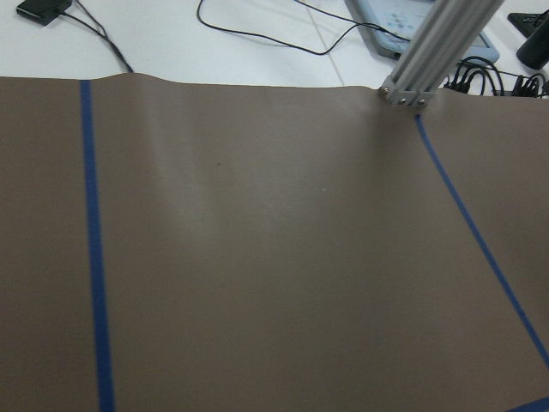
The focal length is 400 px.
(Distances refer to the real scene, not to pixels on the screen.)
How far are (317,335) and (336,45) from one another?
60.0 cm

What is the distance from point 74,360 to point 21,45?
48.0 cm

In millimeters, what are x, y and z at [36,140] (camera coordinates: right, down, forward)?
(-219, -62, 365)

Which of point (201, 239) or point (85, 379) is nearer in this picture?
point (85, 379)

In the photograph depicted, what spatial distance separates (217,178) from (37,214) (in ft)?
0.523

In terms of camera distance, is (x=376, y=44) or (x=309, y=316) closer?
(x=309, y=316)

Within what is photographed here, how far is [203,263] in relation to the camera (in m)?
0.348

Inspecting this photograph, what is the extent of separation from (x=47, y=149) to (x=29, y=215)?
0.229 ft

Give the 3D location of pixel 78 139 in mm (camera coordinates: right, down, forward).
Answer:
(-186, -65, 377)

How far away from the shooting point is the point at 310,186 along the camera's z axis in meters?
0.424

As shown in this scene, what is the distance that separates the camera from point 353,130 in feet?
1.602

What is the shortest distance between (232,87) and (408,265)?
0.282 metres

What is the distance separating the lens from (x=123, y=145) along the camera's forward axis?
387 mm

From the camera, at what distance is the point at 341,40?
773 millimetres

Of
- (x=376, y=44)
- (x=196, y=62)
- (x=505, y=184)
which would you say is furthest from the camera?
(x=376, y=44)

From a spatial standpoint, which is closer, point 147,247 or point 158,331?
point 158,331

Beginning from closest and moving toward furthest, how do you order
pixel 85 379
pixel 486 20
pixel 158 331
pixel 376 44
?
pixel 85 379 < pixel 158 331 < pixel 486 20 < pixel 376 44

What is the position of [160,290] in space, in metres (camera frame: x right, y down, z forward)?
(-0.093, 0.068, 0.326)

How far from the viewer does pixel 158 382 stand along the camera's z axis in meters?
0.291

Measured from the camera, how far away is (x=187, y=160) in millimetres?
398

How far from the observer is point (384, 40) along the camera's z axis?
762 millimetres

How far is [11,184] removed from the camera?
0.337 meters

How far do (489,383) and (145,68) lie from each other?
586 mm
